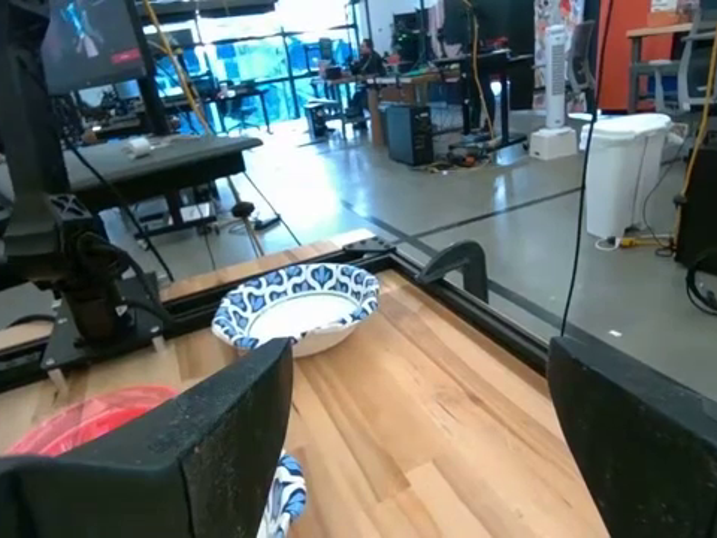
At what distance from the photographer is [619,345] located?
1760mm

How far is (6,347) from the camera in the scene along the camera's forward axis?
0.606 m

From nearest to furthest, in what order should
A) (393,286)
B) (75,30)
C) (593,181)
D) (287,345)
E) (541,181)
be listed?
(287,345)
(393,286)
(75,30)
(593,181)
(541,181)

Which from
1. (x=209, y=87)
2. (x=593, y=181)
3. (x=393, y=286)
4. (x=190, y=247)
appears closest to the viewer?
(x=393, y=286)

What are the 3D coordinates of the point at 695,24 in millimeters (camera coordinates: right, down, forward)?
(2126, -1540, 2940)

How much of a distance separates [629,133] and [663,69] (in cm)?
160.4

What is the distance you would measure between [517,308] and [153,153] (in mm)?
1616

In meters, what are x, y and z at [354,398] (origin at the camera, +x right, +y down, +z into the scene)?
(-0.003, 0.115, 0.432)

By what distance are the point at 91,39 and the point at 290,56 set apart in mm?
4506

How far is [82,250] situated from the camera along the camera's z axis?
50.7cm

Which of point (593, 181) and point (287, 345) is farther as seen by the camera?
point (593, 181)

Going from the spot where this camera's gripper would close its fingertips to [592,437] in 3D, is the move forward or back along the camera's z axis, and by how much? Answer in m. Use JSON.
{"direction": "back", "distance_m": 0.022}

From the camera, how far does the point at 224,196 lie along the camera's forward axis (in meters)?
3.824

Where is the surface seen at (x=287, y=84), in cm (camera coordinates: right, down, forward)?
(-73.4, -192.5, 509.8)

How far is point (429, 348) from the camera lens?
0.486m

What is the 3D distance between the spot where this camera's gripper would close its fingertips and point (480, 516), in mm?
249

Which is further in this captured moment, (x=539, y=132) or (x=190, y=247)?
(x=539, y=132)

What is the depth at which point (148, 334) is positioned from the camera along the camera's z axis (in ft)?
1.829

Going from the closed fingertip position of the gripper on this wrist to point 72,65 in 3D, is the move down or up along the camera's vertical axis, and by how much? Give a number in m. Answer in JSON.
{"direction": "up", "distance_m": 0.404}

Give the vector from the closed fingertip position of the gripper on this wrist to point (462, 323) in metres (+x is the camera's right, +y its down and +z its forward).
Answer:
(0.098, 0.040, 0.413)

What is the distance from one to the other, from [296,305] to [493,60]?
4.297 metres

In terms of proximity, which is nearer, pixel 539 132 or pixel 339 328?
pixel 339 328

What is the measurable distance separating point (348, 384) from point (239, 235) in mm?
2967

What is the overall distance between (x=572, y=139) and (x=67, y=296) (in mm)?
4419

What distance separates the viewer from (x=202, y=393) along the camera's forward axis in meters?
0.077

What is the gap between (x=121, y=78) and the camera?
89.7 centimetres

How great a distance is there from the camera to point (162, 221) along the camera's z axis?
3597mm
